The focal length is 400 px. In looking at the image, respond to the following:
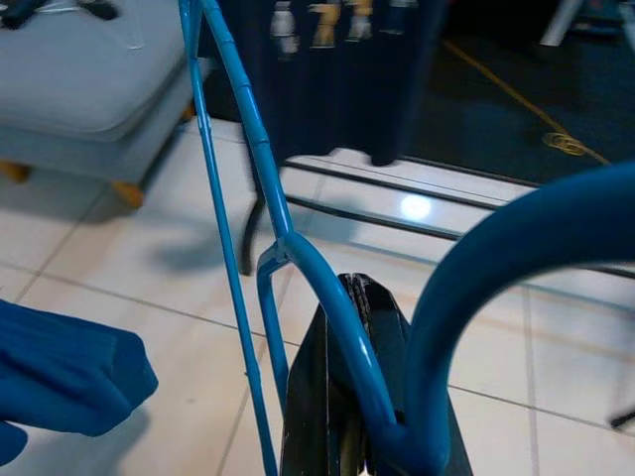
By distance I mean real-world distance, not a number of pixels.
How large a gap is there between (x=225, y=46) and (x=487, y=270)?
0.14 meters

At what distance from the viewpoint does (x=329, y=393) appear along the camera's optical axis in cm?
6.7

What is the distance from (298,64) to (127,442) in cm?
70.9

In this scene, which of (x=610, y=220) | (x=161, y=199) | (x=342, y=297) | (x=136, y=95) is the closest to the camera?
(x=610, y=220)

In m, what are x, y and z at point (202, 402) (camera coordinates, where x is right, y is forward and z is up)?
(-0.220, 0.763, -0.323)

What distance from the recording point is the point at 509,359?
0.85 meters

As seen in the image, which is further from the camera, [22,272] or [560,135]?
[560,135]

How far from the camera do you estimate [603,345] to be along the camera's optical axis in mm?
875

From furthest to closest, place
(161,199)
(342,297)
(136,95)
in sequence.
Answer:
(161,199)
(136,95)
(342,297)

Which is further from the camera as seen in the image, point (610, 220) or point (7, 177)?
point (7, 177)

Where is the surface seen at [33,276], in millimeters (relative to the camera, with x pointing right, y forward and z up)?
(-629, 880, -95)

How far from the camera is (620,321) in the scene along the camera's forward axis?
90.9 centimetres

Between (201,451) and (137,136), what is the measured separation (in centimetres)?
62.2

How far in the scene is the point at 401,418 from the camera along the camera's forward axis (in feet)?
0.20

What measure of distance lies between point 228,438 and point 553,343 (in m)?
0.70

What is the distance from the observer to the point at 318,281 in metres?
0.08

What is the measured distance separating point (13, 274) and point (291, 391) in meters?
1.05

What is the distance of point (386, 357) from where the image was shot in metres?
0.07

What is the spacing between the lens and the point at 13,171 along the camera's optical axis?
1.01 metres

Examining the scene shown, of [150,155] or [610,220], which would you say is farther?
[150,155]

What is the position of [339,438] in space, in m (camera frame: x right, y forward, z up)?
(0.003, 0.063, -0.033)

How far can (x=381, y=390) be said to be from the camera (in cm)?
6.3
